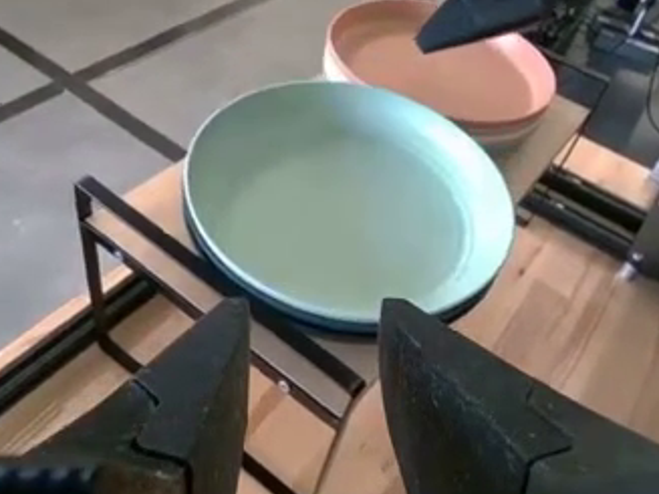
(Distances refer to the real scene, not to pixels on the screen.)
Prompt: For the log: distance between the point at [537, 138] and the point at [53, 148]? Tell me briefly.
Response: Around 173.6 cm.

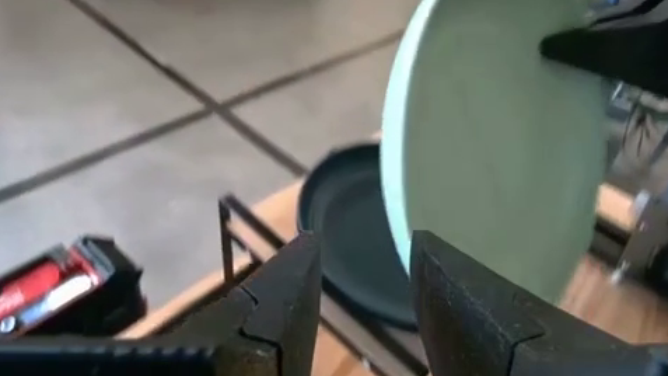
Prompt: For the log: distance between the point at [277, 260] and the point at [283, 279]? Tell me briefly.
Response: Around 1.0 cm.

